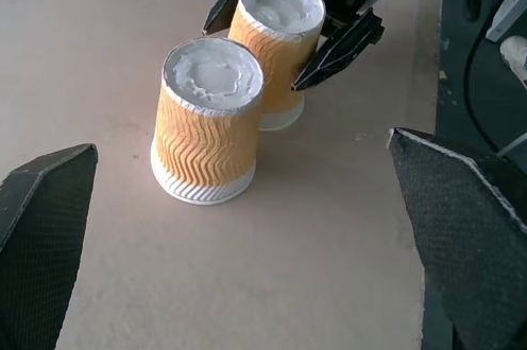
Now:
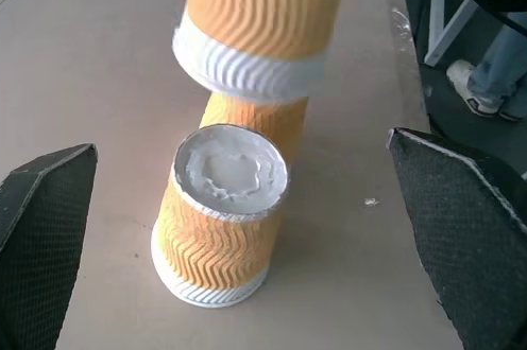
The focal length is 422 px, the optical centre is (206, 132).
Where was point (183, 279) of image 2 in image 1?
[170, 174]
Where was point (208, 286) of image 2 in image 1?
[191, 182]
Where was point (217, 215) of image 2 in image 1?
[192, 108]
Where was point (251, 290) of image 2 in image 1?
[233, 193]
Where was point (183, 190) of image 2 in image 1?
[167, 85]
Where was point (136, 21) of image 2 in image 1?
out of view
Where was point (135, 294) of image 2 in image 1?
[130, 186]
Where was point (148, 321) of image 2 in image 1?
[138, 209]
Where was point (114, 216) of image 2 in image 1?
[121, 123]
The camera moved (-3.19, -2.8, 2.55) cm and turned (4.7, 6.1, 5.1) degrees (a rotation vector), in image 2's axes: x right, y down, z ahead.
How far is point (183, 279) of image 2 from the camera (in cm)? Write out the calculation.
Same point in image 1: (170, 174)
Lens distortion: small
Without the rotation = (170, 174) rotated by (-4.7, -6.1, -5.1) degrees = (129, 215)
Shift in y = 215 - 279 = -64 px
Pixels from centre = 215 - 132 = 83 px
Depth = (focal length * move down - pixels from centre * move ahead) / shift = (422 * (-2.8) - 83 * 2.55) / (-64) = (-1181.6 - 211.65) / (-64) = -1393.25 / (-64) = 21.8 cm
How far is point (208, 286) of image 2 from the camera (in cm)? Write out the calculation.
Same point in image 1: (191, 182)
Lens distortion: small
Without the rotation = (191, 182) rotated by (-4.7, -6.1, -5.1) degrees = (151, 221)
Shift in y = 221 - 286 = -65 px
Pixels from centre = 221 - 132 = 89 px
Depth = (focal length * move down - pixels from centre * move ahead) / shift = (422 * (-2.8) - 89 * 2.55) / (-65) = (-1181.6 - 226.95) / (-65) = -1408.55 / (-65) = 21.7 cm
